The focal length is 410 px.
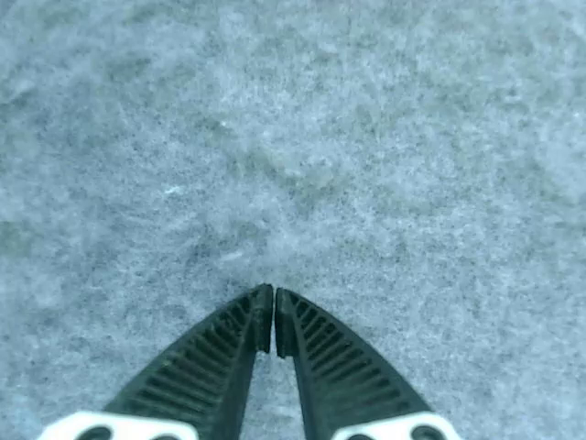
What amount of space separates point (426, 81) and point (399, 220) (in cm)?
5.0

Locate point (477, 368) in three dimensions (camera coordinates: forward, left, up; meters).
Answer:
(0.129, -0.054, -0.046)

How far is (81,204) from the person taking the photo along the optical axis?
141 mm

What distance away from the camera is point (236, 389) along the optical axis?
0.296ft

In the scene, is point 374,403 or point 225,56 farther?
point 225,56

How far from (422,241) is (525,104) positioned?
5.9cm

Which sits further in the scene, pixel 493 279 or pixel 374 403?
pixel 493 279

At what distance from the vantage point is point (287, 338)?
109mm

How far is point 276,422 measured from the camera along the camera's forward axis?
0.13 metres

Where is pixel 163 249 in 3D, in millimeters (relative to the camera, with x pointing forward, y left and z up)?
(137, 47, -10)

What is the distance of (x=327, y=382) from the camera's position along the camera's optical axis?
0.09 meters

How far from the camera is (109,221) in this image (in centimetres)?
14.0

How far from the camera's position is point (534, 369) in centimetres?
12.9

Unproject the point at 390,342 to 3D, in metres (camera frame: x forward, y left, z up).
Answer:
(0.131, -0.027, -0.039)

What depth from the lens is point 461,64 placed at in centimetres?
14.4

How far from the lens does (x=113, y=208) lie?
140 millimetres

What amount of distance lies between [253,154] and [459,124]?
0.07 metres

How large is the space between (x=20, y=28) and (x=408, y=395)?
178mm

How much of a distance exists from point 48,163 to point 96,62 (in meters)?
0.04

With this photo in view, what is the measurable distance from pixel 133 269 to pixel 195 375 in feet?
0.20

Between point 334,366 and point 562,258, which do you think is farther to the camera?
point 562,258
